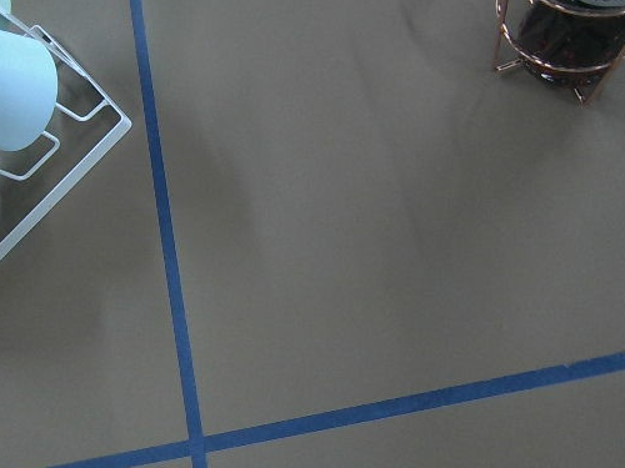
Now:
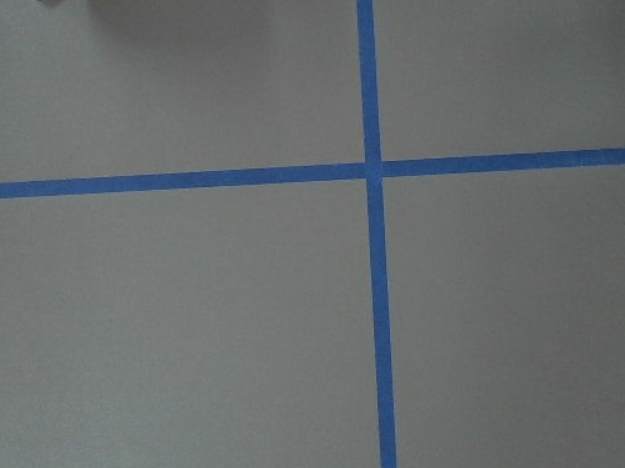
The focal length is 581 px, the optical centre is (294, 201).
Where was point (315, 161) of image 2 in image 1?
[145, 444]
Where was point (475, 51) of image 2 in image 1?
[272, 319]
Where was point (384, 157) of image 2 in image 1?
[205, 432]
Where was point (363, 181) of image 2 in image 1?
[188, 459]
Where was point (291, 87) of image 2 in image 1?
[121, 376]
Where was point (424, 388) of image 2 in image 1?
out of view
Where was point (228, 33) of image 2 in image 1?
[69, 335]
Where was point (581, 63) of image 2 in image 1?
[368, 315]
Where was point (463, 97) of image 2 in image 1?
[267, 364]
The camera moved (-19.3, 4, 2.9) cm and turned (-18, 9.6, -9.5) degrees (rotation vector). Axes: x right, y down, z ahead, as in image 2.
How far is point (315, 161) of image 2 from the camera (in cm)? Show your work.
Match in image 1: (145, 444)
Lens distortion: small
With the camera's turn undone = (145, 444) rotated by (18, -9.6, 9.5) degrees = (27, 223)
Disparity in x = 27 - 315 = -288 px
Pixels from centre = 27 - 294 = -267 px
Depth = (focal length × move right - pixels from centre × move ahead) / disparity = (581 × (-19.3) - (-267) × 2.9) / (-288) = (-11213.3 - (-774.3)) / (-288) = -10439 / (-288) = 36.2 cm
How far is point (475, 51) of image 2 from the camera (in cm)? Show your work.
Match in image 1: (272, 319)
Lens distortion: small
With the camera's turn undone = (272, 319) rotated by (18, -9.6, 9.5) degrees = (169, 122)
Disparity in x = 169 - 475 = -306 px
Pixels from centre = 169 - 294 = -125 px
Depth = (focal length × move right - pixels from centre × move ahead) / disparity = (581 × (-19.3) - (-125) × 2.9) / (-306) = (-11213.3 - (-362.5)) / (-306) = -10850.8 / (-306) = 35.5 cm
